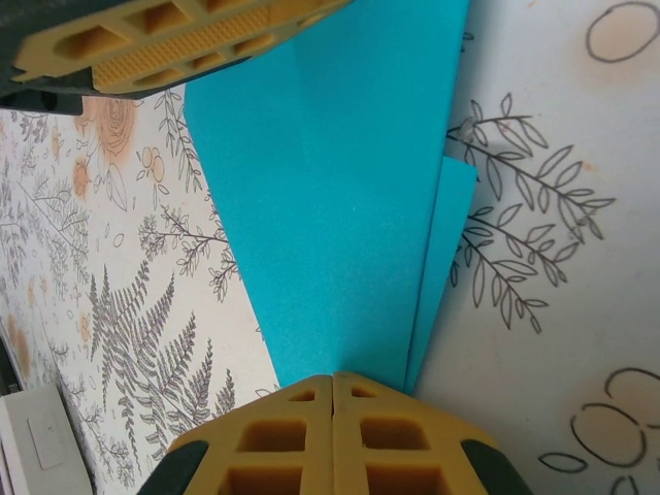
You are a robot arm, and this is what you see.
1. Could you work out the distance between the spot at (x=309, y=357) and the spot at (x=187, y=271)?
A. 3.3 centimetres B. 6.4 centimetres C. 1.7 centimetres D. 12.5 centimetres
B.
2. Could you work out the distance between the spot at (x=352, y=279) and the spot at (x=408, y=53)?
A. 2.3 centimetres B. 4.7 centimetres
B.
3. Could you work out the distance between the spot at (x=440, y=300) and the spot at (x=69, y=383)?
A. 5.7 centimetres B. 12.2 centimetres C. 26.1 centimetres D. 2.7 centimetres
C.
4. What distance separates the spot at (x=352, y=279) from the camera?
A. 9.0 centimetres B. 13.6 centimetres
A.
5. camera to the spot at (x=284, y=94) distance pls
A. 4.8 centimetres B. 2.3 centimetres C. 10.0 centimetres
C.
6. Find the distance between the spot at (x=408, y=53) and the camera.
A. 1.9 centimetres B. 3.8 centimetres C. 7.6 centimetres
C.
